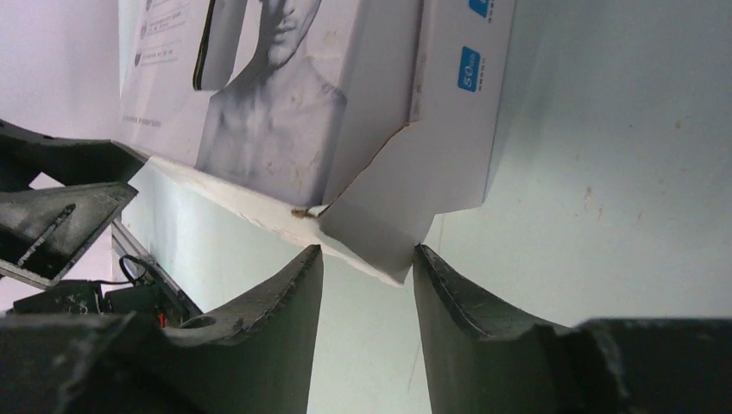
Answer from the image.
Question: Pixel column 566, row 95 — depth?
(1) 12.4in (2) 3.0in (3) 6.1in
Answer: 3

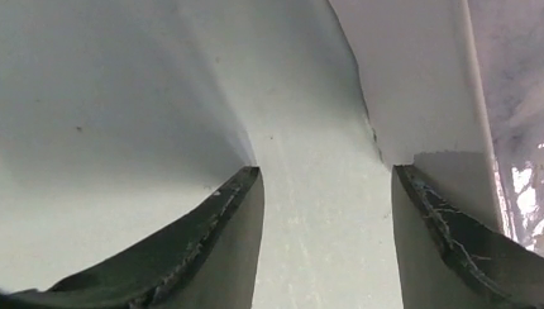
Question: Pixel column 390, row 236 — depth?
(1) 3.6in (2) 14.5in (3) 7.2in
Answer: 3

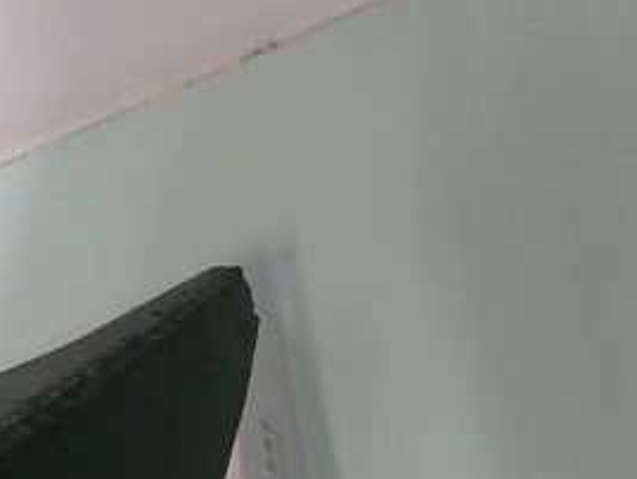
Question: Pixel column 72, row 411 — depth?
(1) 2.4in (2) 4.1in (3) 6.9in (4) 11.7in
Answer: 2

